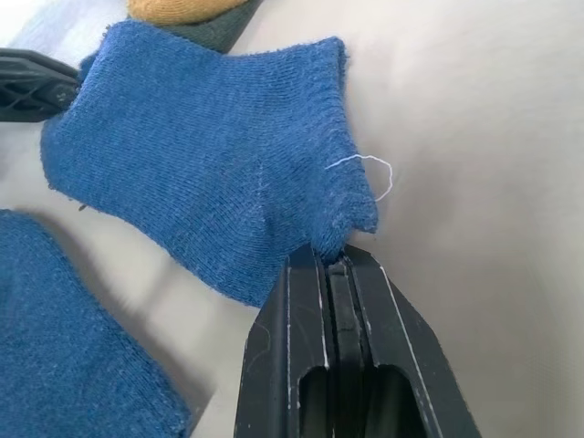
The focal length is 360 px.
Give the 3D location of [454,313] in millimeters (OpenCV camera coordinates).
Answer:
(43, 24, 91)

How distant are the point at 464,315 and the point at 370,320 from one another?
40 millimetres

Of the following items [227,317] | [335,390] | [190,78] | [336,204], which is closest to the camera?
[335,390]

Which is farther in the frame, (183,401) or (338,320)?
(183,401)

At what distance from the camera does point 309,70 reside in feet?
0.40

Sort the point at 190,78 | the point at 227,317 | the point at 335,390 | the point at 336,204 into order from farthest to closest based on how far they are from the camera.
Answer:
the point at 190,78 > the point at 227,317 > the point at 336,204 > the point at 335,390

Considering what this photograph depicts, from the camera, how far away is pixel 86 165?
138mm

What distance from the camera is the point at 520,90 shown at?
109mm

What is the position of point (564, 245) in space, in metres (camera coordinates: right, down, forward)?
(0.070, 0.007, 0.090)

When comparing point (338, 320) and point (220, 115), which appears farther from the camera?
point (220, 115)

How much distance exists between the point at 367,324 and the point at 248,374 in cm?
2.2

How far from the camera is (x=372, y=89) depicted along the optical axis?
12.6 cm

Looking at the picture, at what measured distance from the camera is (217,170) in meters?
0.12

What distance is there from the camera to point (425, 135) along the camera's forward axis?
0.11 m

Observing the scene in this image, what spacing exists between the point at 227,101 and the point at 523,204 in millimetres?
101

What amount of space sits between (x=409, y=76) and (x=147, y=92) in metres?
0.10

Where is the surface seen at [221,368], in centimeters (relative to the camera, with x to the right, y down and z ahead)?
(-2.0, 4.4, 10.7)

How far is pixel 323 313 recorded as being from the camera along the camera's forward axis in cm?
6.7

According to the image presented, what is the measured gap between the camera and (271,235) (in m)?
0.10

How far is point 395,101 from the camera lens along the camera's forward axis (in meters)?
0.12

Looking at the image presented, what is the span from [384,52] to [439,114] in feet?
0.11

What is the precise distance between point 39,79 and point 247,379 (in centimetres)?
17.4

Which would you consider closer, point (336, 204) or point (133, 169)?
point (336, 204)
